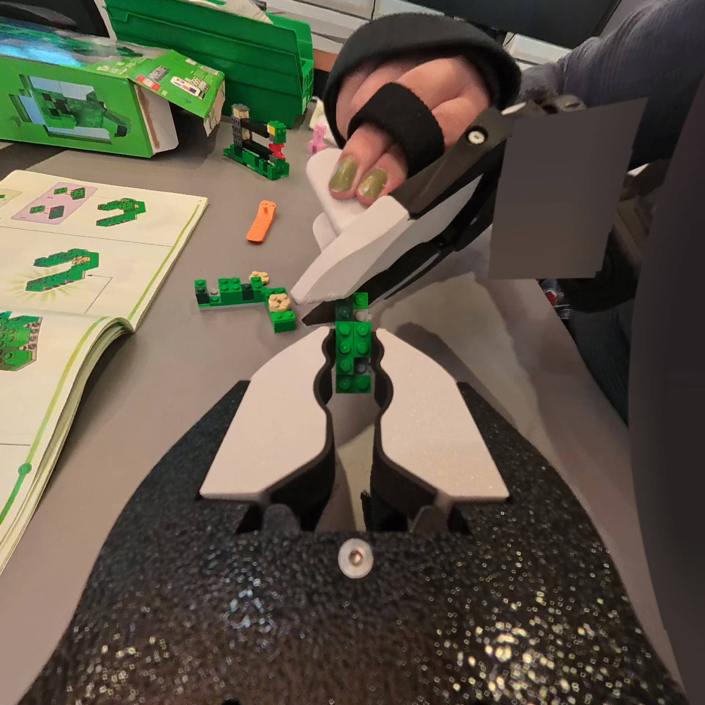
- How far is the small black-and-green build near (259,148) located from the green set box near (87,103)? Tell me briefly.
- Estimated: 17.8 cm.
- What's the camera-distance offset of the orange brick separator near (261,221) beyond the green L-shaped assembly near (244,295)? Answer in a sentence.
- The orange brick separator near (261,221) is 8.3 cm farther back.
- What depth would a depth sensor at the camera report for the green set box near (87,103)? Tell me briefly.
- Approximately 31.8 cm.
- does the camera sit more than 40 cm from the grey table near (183,381)
- Nope.
